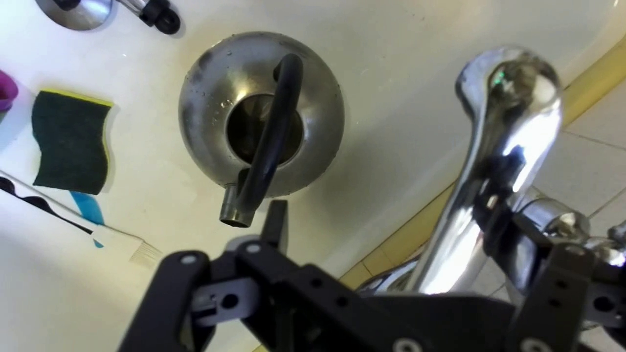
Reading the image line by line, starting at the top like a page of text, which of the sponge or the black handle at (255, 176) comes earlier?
the sponge
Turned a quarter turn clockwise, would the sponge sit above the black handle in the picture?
yes
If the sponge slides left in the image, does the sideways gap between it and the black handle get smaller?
no
